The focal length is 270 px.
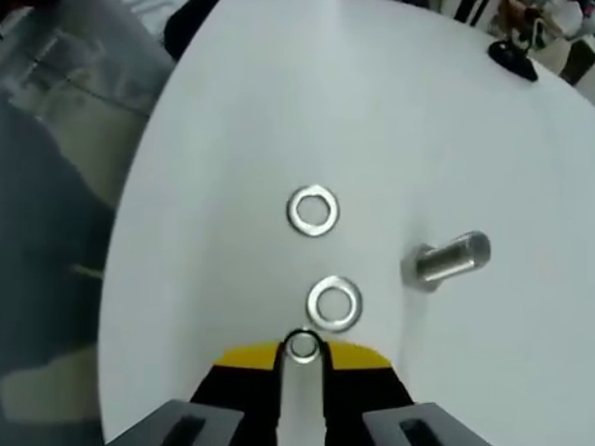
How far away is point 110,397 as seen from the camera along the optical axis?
5.17 inches

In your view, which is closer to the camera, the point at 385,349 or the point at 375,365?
the point at 375,365

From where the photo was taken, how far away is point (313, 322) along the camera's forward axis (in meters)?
0.157

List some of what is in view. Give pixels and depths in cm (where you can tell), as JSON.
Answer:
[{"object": "silver upright bolt", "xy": [451, 262], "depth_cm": 11.9}, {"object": "small washer", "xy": [303, 348]}]

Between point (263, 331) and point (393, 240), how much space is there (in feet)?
0.342

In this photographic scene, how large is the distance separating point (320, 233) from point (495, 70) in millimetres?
358

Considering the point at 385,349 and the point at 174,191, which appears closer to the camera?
the point at 385,349

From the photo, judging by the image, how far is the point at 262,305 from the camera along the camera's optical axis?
160 mm

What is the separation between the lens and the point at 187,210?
179 millimetres

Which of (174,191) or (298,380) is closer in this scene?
(298,380)

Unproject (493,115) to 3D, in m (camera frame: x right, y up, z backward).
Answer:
(0.218, 0.120, -0.222)

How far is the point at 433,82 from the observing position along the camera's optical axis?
9.05 inches

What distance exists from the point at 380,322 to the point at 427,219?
3.22 inches

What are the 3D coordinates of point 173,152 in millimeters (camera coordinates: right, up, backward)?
(-99, 57, -195)

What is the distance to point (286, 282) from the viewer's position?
165 mm

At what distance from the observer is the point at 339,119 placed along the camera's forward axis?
0.206 m

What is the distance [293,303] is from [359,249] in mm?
55

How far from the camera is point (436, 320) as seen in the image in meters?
0.158
